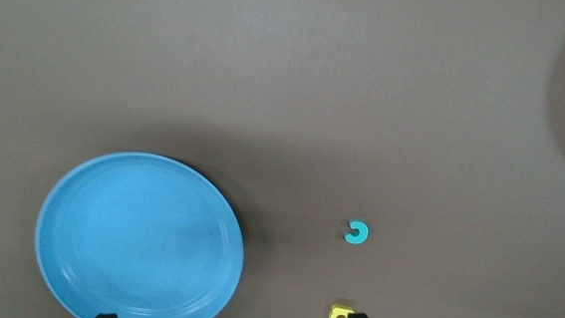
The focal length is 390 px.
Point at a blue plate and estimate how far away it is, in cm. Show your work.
Pixel: (139, 238)
Endpoints: (43, 206), (236, 284)
Apparent size = √((236 − 43)² + (284 − 206)²) = 208 px
Real size ≈ 19.6 cm
Distance = focal length × real size / apparent size = 390 × 19.6 / 208 = 36.8 cm
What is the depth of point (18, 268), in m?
0.400
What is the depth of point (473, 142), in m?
0.376
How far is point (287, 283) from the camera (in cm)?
41.2
